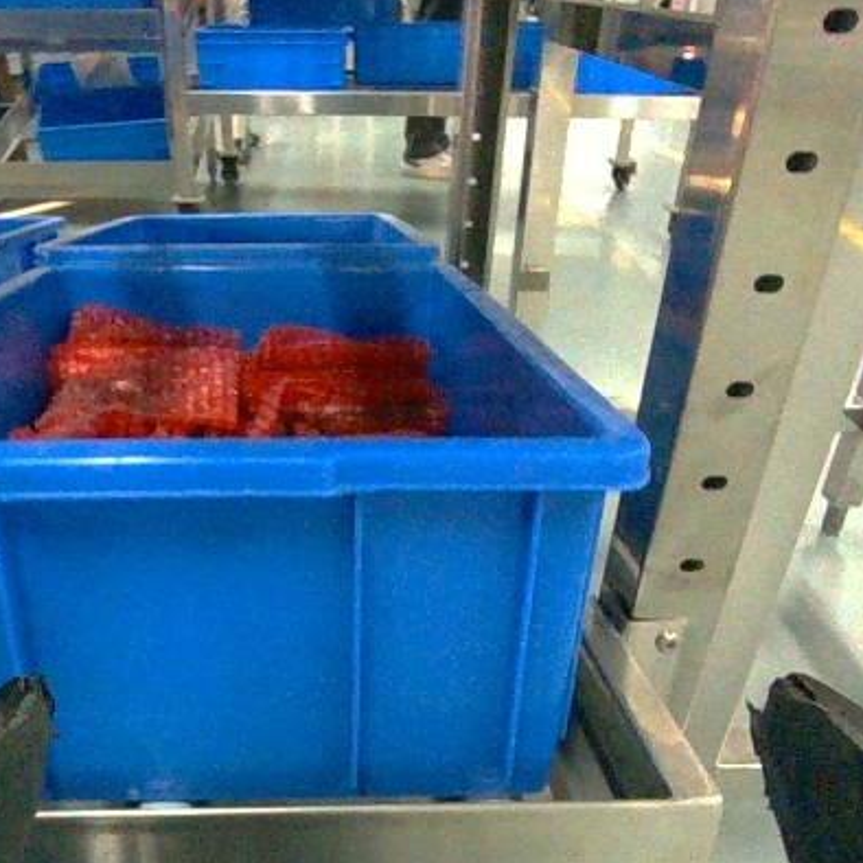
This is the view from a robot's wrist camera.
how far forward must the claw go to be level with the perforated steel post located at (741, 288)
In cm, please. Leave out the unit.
30.2
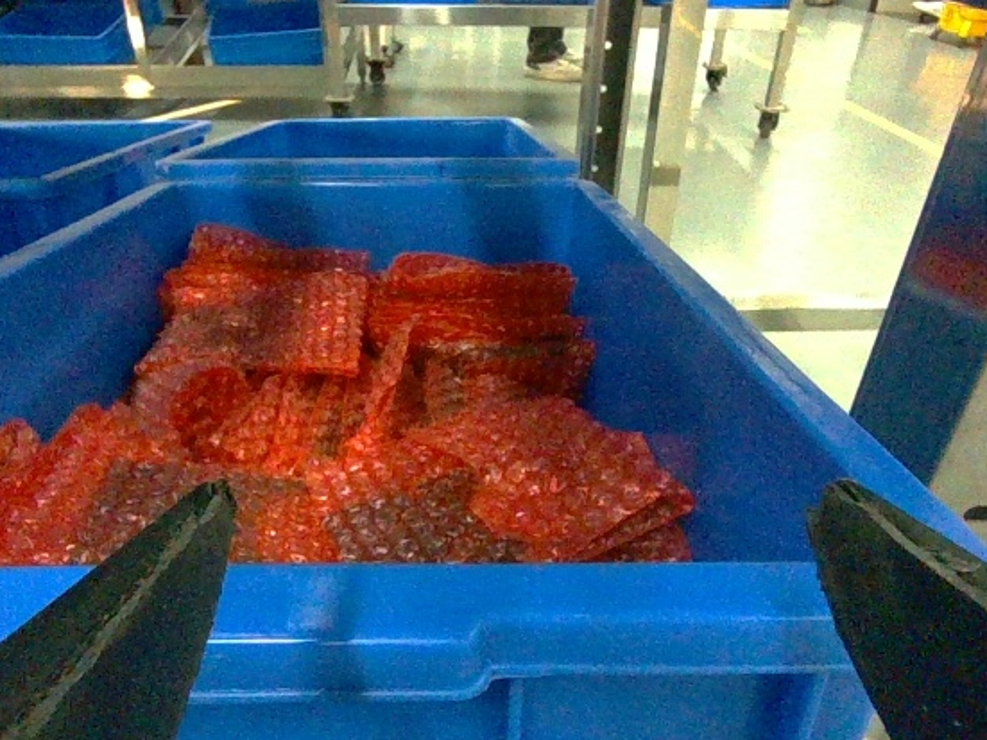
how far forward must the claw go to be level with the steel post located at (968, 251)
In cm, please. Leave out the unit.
14.5
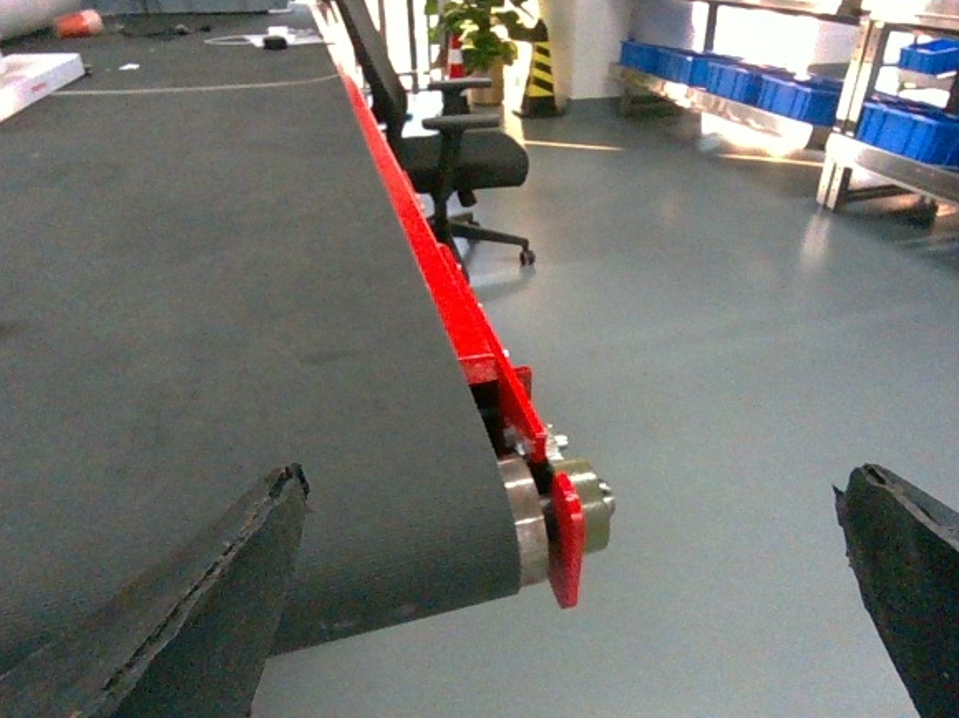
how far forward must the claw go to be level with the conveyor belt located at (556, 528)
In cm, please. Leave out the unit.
22.7
